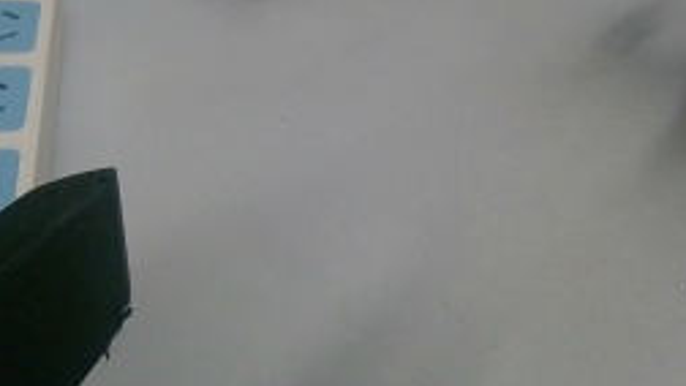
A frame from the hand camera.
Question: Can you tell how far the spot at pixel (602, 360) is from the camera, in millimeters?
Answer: About 235 millimeters.

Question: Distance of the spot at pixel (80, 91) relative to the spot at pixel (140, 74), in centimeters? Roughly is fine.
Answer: About 3 centimeters.

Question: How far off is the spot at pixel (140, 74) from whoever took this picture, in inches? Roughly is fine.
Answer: About 11 inches.

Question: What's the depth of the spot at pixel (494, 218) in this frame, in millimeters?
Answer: About 268 millimeters.

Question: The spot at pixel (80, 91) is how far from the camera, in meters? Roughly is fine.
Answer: About 0.26 meters.

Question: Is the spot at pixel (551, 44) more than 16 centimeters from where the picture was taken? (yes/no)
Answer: Yes.

